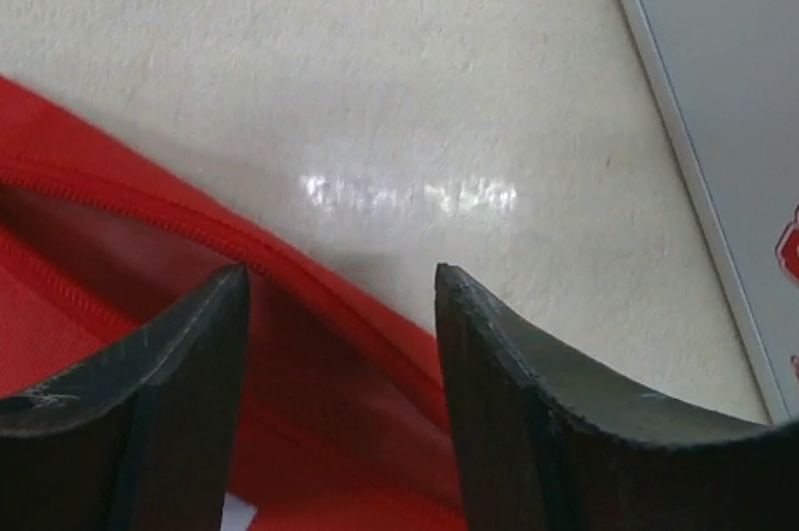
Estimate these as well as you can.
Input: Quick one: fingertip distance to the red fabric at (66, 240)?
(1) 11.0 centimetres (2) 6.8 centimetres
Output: 2
